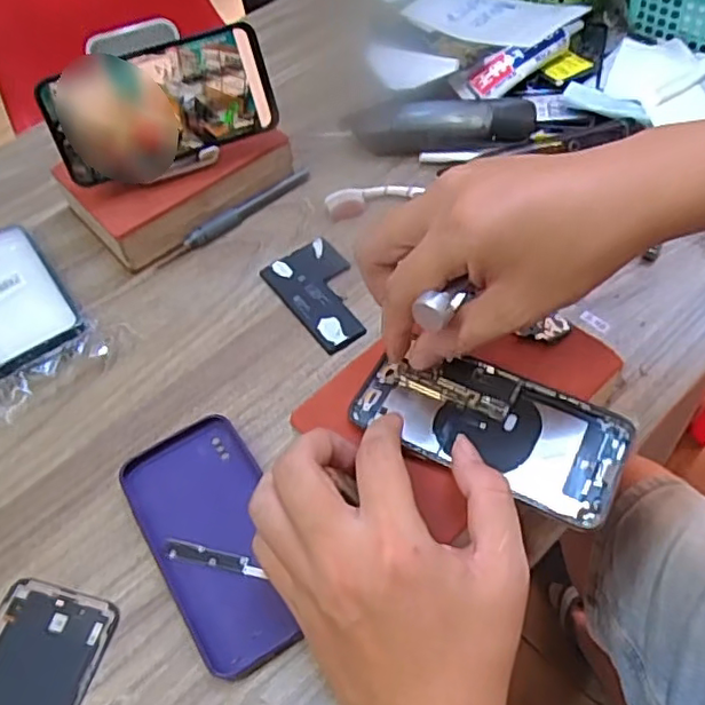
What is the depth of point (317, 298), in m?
0.487
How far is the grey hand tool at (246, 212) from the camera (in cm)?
54.9
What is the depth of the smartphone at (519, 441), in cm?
36.7
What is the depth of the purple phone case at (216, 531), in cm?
38.5
